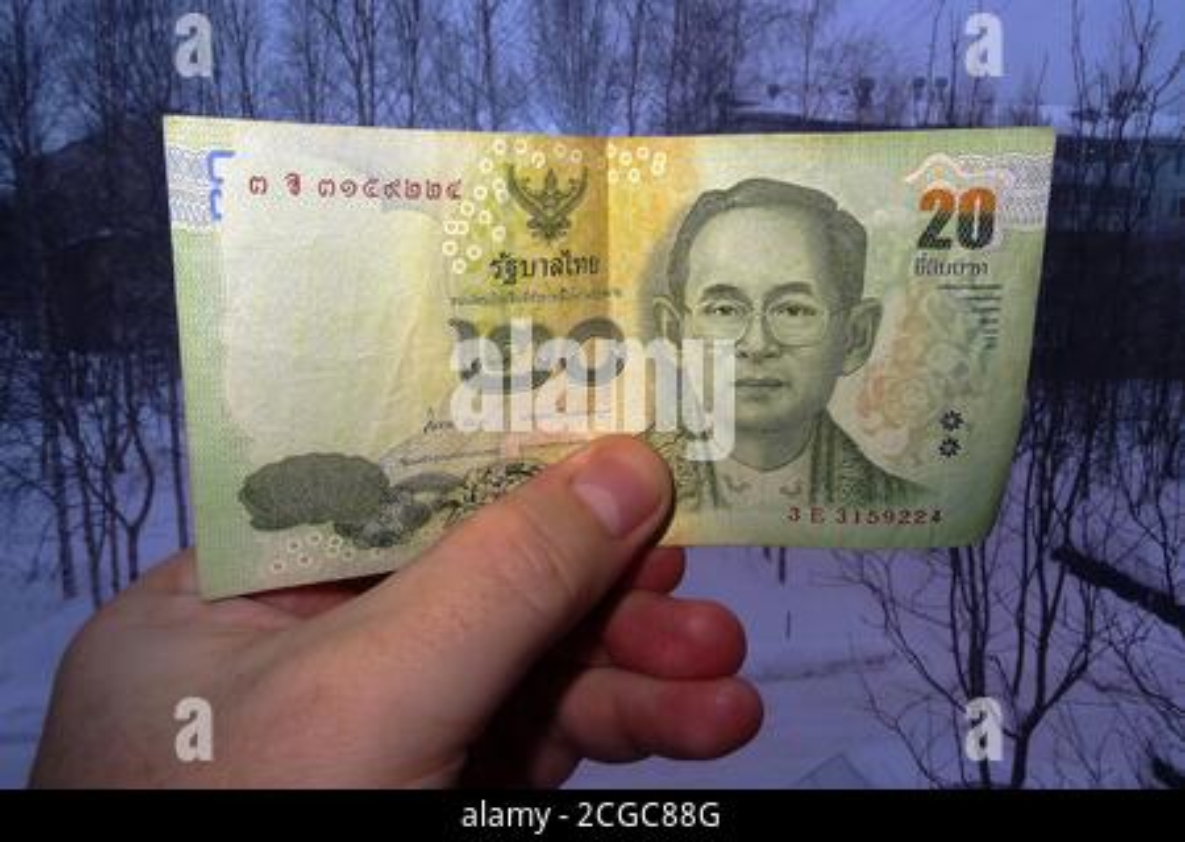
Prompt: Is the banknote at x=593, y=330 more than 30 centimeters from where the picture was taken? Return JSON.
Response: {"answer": false}

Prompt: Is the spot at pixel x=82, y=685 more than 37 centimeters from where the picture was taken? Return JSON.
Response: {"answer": false}

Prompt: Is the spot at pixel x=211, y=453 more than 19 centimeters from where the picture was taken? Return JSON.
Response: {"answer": false}

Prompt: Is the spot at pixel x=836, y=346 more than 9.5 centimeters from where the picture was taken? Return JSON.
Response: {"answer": true}

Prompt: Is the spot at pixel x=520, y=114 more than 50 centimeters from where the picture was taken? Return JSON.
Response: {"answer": false}

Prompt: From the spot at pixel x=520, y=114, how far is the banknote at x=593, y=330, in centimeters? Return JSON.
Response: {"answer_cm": 8.1}

